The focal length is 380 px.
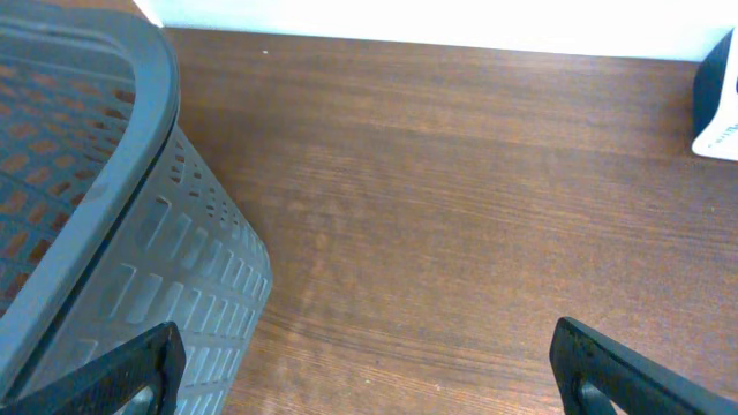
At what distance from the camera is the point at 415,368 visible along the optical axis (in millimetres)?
365

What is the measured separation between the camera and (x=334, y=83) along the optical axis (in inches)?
20.73

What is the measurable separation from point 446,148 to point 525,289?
0.188 m

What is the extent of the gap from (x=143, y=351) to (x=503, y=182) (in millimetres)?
412

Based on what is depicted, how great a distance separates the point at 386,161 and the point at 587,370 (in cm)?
39.6

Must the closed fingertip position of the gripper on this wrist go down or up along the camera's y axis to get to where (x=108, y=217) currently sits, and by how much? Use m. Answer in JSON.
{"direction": "up", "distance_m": 0.030}

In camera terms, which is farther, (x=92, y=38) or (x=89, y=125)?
(x=89, y=125)

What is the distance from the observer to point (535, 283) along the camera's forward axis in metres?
0.383

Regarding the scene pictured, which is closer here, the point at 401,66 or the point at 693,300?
the point at 693,300

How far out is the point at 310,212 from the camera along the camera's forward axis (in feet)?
1.473

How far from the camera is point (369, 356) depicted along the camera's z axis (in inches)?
14.75

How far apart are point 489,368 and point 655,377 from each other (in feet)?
1.052

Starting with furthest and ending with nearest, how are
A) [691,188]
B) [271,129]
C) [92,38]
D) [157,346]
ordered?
[271,129], [691,188], [92,38], [157,346]

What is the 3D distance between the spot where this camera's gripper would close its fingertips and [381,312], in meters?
0.305

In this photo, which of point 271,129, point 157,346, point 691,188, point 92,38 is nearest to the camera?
point 157,346

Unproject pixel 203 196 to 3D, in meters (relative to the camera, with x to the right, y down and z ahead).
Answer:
(-0.104, -0.008, 0.234)

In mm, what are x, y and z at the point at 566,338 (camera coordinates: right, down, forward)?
(47, 31, 89)

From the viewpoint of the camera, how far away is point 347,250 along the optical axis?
42.3 cm

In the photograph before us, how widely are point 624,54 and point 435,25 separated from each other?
0.247m

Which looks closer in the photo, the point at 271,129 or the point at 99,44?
the point at 99,44

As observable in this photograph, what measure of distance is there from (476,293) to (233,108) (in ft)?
1.339

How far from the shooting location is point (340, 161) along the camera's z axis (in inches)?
18.59

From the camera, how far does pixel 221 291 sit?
28.0cm

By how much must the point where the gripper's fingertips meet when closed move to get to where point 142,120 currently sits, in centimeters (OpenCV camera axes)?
(-9.4, -7.0, 5.9)

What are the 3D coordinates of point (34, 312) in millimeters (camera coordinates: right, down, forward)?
(-114, 35, 126)

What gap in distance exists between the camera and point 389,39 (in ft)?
1.796

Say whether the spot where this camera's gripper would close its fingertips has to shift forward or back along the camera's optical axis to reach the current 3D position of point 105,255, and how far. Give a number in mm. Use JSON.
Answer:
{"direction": "forward", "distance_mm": 48}
